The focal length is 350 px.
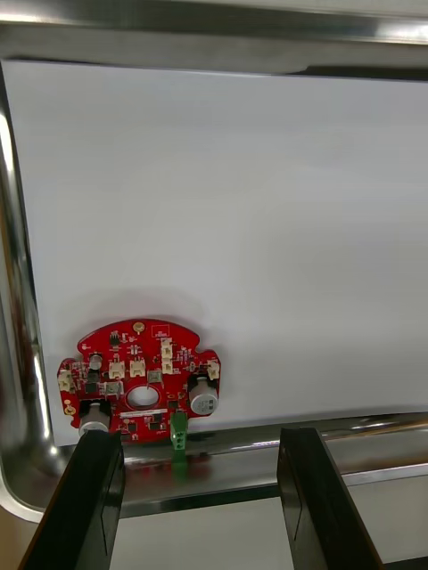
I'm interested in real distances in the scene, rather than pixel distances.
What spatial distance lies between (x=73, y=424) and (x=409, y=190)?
24.1 cm

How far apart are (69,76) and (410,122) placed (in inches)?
7.09

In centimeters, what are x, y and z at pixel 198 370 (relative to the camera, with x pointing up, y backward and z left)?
(-5.4, -20.3, 0.4)

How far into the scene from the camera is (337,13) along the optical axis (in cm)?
15.0

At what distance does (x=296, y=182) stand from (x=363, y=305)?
9.0 cm

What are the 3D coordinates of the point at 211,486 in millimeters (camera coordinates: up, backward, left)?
(-125, -206, -4)

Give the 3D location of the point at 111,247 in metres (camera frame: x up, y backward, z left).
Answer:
(0.016, -0.188, 0.051)

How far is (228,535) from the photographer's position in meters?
0.26

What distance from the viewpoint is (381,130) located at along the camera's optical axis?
191 millimetres

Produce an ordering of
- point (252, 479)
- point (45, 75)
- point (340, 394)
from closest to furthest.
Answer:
point (45, 75) → point (252, 479) → point (340, 394)

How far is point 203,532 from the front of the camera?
0.829 feet

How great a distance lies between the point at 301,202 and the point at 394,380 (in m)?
0.14

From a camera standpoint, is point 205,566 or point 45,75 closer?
point 45,75

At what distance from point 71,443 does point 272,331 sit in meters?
0.14

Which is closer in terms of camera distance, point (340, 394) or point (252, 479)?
point (252, 479)

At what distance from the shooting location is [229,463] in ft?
0.71

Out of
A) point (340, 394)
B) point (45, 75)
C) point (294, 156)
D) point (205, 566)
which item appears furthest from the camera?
point (205, 566)

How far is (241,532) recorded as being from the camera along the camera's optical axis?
25.8cm

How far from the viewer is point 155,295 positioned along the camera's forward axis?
7.82 inches

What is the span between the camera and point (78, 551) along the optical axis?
6.8cm

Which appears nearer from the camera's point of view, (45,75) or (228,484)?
(45,75)

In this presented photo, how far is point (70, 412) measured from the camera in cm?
20.1

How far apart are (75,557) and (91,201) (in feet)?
0.49
